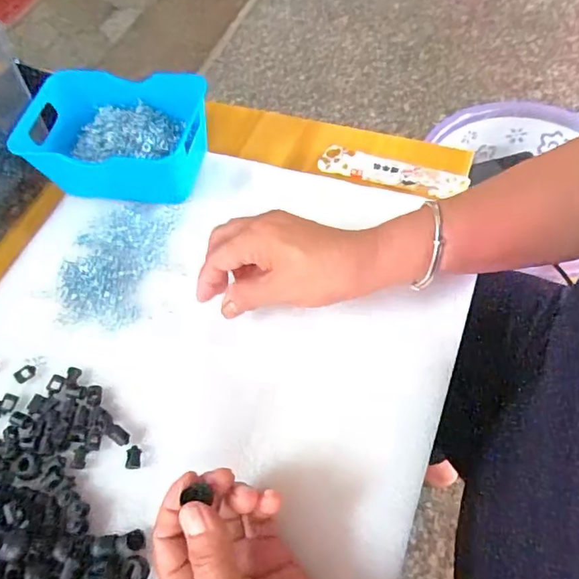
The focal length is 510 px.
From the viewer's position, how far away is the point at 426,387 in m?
0.36

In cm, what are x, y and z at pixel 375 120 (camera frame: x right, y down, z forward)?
(19.8, -39.0, 118.4)

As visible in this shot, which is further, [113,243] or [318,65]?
[318,65]

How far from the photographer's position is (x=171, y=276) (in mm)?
423

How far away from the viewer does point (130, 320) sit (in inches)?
15.98

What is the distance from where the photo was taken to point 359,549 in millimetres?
309

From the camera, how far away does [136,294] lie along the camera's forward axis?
416mm

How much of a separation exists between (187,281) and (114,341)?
7.2 centimetres

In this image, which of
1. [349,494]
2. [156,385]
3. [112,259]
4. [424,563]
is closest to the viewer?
[349,494]

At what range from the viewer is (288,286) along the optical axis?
346mm

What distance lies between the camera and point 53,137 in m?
0.48

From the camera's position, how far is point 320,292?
0.34 m

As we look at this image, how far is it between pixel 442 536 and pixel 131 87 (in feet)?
2.36

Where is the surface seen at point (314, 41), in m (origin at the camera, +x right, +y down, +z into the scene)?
(0.060, -0.597, 1.245)

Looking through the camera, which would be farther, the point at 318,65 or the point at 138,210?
the point at 318,65

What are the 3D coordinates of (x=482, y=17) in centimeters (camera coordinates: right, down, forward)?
(49.4, -69.4, 130.5)

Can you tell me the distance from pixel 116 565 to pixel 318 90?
111.2 centimetres

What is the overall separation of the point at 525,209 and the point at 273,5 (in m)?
1.18

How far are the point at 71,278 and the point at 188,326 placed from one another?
0.356 ft

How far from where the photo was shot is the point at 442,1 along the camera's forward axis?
131.9cm

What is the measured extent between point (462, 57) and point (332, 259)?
1.14 metres

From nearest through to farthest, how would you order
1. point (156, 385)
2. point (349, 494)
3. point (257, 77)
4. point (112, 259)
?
point (349, 494) < point (156, 385) < point (112, 259) < point (257, 77)

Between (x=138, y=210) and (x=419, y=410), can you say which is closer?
(x=419, y=410)
